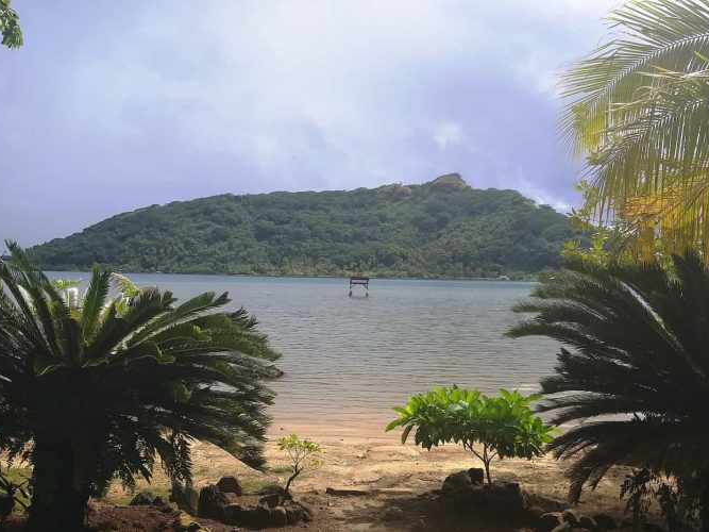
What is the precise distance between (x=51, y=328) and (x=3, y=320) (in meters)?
0.34

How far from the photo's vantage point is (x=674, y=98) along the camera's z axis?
5.62m

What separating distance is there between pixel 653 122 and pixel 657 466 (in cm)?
293

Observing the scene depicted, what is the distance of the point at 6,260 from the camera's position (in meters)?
5.54

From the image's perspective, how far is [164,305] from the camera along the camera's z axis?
202 inches

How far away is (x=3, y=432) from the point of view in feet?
15.8

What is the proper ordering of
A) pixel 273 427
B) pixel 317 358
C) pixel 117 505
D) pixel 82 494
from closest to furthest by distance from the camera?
1. pixel 82 494
2. pixel 117 505
3. pixel 273 427
4. pixel 317 358

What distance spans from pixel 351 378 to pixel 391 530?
12107 millimetres

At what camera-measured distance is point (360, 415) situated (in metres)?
12.8

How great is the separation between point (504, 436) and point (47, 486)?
11.6 feet

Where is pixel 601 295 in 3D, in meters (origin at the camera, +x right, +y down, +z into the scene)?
(2.09, 0.25, 5.57)

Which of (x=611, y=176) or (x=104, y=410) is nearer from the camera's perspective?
(x=104, y=410)

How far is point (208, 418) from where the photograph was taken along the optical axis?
17.3 ft

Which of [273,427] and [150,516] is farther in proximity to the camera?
[273,427]

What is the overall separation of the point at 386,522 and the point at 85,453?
2483 millimetres

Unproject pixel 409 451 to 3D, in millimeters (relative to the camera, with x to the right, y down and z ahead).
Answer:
(778, 2610, 9253)

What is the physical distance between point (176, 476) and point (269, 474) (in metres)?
2.87

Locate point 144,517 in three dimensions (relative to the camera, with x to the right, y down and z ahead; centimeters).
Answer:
(-168, 201, 526)

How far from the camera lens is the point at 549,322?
19.6 ft

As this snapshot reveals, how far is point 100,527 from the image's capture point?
199 inches

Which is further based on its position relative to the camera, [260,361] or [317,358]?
[317,358]

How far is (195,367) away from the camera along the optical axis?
5343mm

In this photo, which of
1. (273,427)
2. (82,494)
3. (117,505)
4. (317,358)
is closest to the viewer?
(82,494)
